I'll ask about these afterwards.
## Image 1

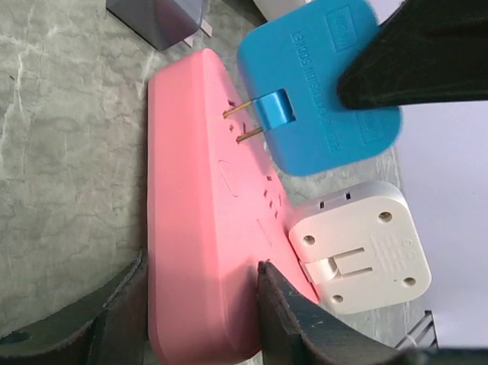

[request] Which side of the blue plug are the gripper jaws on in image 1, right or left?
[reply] left
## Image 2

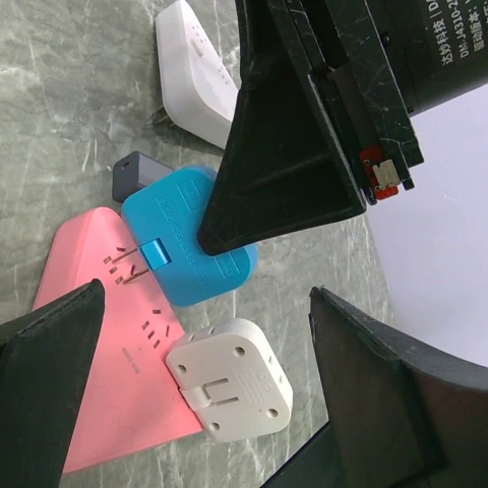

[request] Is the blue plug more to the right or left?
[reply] left
